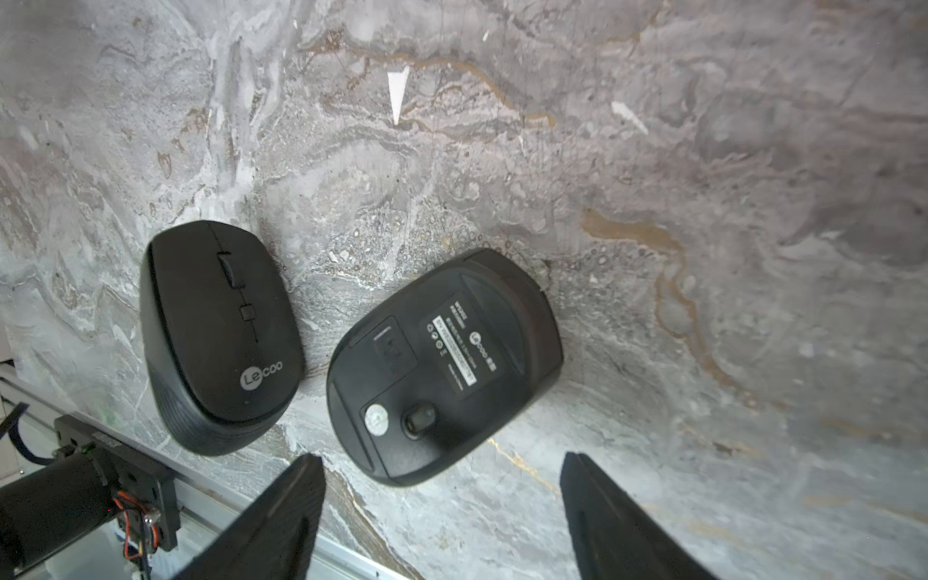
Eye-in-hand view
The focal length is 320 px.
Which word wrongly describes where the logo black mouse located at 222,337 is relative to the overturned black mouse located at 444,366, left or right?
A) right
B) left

A

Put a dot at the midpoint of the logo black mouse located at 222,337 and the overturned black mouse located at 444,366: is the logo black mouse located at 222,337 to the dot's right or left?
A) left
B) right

A

